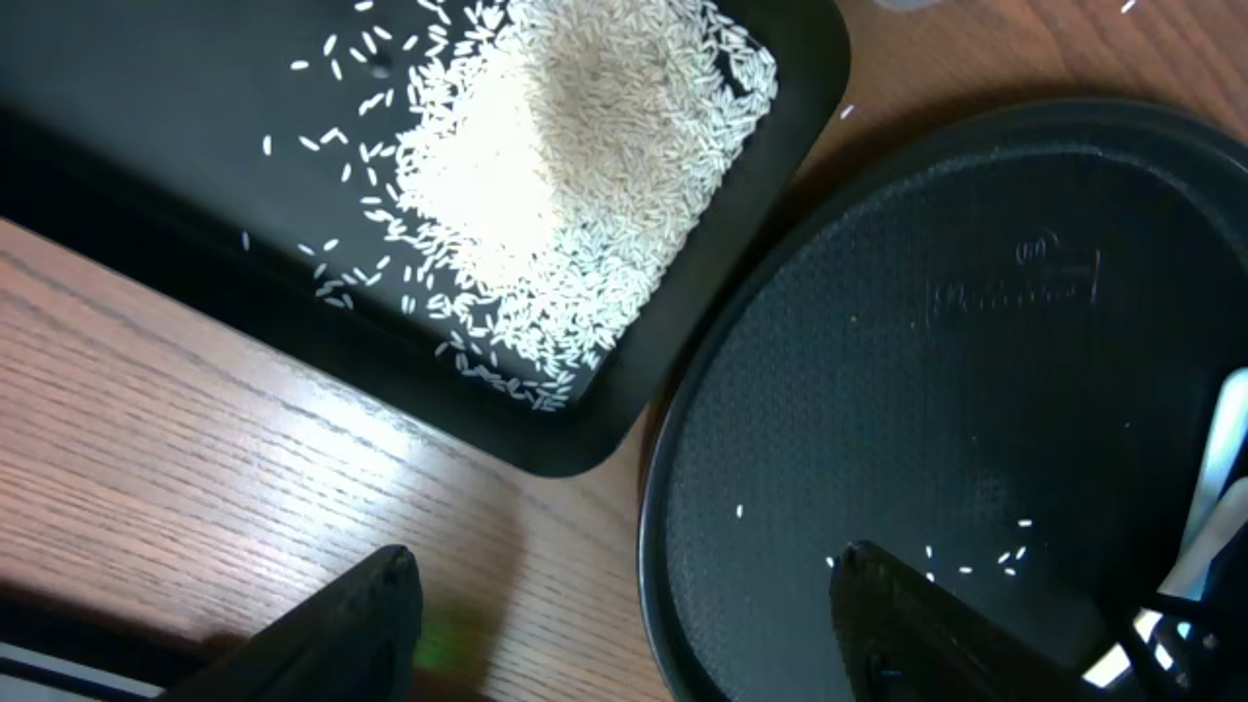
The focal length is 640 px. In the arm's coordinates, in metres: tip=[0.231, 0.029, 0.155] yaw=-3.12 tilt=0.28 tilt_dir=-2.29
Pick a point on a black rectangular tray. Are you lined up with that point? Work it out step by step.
Black rectangular tray: at (149, 86)
Going straight down, the gripper lands at: (548, 335)
Error right in the picture ≈ -0.129 m
Error up in the picture ≈ 0.089 m
Picture right, in the arm's axes = (cos(yaw), sin(yaw)) = (cos(-3.12), sin(-3.12)) = (-1.000, -0.022)
Picture up, in the arm's axes = (-sin(yaw), cos(yaw)) = (0.022, -1.000)
Move = error right · picture right + error up · picture up = -0.129 · (-1.000, -0.022) + 0.089 · (0.022, -1.000) = (0.131, -0.086) m
Target = tip + move = (0.231, 0.029) + (0.131, -0.086) = (0.362, -0.057) m
Length of the move = √(0.131² + (-0.086)²) = 0.157 m
Lined up (within 0.02 m)? 0.157 ≥ 0.02, so no
